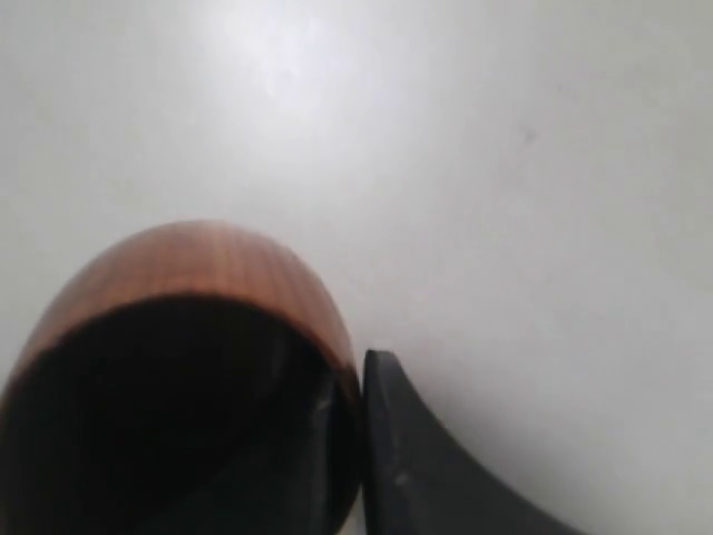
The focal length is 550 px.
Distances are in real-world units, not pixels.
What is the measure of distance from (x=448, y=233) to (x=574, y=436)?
0.08 metres

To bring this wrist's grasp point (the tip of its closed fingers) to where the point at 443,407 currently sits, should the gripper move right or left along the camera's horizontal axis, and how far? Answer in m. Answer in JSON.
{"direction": "right", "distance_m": 0.033}

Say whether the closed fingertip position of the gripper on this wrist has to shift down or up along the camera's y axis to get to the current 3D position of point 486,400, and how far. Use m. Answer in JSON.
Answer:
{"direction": "down", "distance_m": 0.024}

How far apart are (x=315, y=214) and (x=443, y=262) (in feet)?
0.19

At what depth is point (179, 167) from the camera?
25.4 cm

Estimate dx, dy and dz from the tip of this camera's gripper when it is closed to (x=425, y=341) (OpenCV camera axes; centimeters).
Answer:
(2.7, 0.5, 8.7)

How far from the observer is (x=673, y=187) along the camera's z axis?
0.603 ft

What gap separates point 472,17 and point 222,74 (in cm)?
11.3

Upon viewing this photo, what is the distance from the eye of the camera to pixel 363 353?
0.705 feet

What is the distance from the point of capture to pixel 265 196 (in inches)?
9.31

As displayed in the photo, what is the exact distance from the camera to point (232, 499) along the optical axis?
0.215 ft

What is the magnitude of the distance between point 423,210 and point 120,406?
4.91 inches

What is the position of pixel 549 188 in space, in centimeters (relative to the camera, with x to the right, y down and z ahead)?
(7.0, -2.0, 19.7)

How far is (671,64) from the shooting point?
0.19 meters

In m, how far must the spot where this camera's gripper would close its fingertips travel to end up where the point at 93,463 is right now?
0.06

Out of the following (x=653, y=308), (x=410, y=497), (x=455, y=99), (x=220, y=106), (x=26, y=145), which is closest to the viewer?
(x=410, y=497)

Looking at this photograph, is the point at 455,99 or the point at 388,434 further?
the point at 455,99

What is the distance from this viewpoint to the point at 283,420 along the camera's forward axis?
0.286ft

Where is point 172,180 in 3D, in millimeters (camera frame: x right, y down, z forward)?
(-84, -30, 254)

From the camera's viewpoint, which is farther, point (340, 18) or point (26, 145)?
point (26, 145)

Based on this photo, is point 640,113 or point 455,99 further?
point 455,99

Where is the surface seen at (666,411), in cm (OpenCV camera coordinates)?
(10.0, 5.4, 17.9)

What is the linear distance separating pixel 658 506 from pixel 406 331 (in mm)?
98

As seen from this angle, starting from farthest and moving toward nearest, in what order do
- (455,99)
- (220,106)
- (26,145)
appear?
(26,145), (220,106), (455,99)

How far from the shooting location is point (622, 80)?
0.630 ft

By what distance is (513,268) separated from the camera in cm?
19.9

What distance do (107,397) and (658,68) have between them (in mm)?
198
